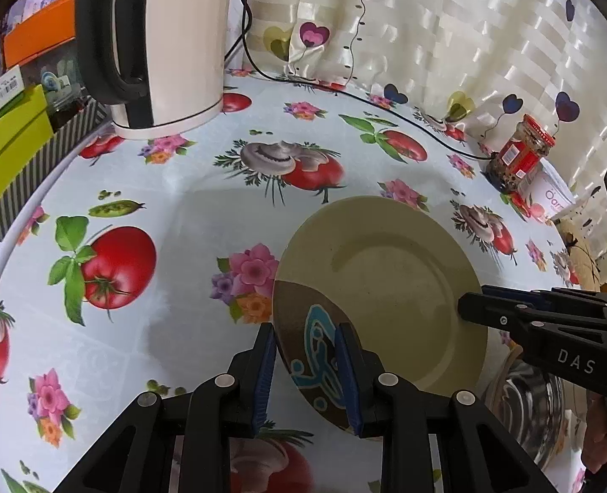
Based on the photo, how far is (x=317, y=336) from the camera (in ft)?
0.396

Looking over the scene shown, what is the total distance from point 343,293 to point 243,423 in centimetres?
9.3

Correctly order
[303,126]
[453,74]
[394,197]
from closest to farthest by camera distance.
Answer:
[394,197] < [303,126] < [453,74]

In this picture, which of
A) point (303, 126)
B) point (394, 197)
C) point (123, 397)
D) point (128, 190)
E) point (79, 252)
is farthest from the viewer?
point (303, 126)

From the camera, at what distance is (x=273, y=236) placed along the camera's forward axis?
18.8 centimetres

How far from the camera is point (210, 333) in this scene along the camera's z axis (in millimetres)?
142

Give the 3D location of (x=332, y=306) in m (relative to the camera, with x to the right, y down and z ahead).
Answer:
(0.016, 0.031, 0.135)

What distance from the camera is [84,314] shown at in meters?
0.126

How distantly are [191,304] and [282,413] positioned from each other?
8.5cm

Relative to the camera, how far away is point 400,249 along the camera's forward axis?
16.6cm

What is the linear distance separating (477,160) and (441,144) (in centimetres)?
8.7

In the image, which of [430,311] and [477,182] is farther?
[477,182]

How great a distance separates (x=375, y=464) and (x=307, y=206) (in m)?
0.196

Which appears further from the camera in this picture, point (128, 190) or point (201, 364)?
point (128, 190)

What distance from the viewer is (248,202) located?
0.201m

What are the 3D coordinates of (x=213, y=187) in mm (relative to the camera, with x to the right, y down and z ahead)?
(-75, -50, 204)

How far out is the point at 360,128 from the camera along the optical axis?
311mm

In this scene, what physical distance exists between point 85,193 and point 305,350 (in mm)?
238

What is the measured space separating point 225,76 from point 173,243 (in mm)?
333

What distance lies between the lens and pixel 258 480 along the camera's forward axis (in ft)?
0.323

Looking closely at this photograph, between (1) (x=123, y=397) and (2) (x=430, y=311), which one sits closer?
(1) (x=123, y=397)

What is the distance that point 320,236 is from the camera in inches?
5.83

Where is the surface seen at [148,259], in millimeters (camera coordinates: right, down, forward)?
(-108, 7, 159)
